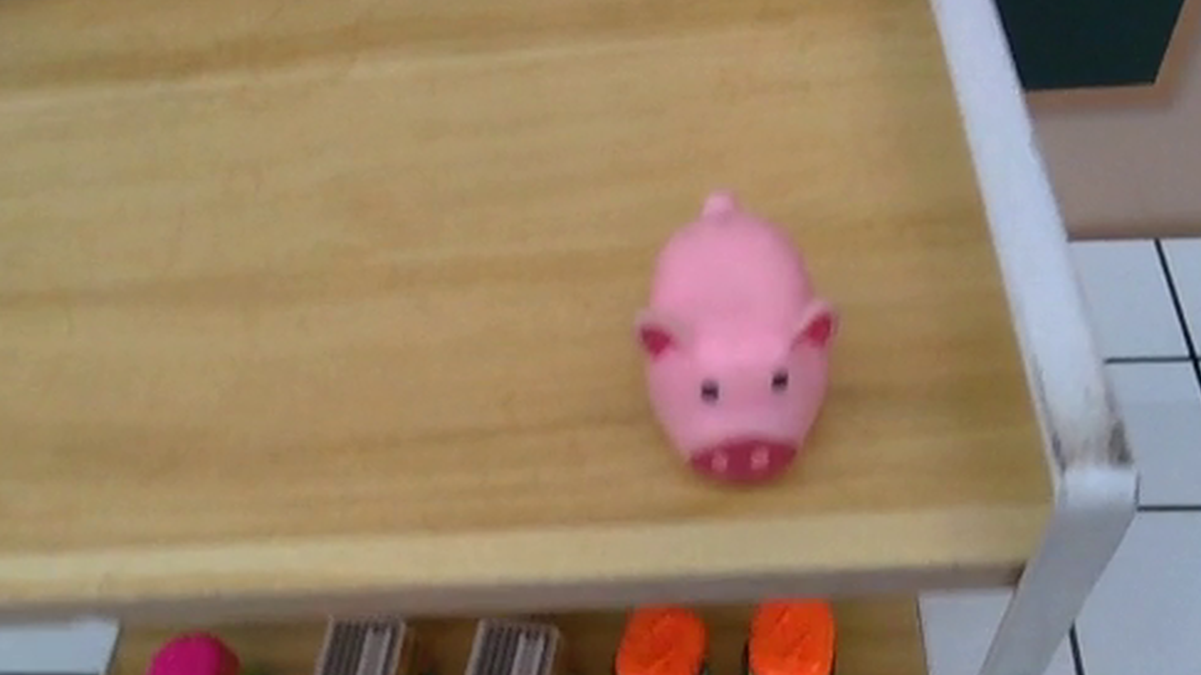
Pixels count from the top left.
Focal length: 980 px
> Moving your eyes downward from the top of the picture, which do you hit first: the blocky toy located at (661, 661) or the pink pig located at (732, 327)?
the pink pig
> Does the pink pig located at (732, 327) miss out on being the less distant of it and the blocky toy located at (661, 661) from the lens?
no
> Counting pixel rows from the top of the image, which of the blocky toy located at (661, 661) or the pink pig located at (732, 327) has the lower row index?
the pink pig
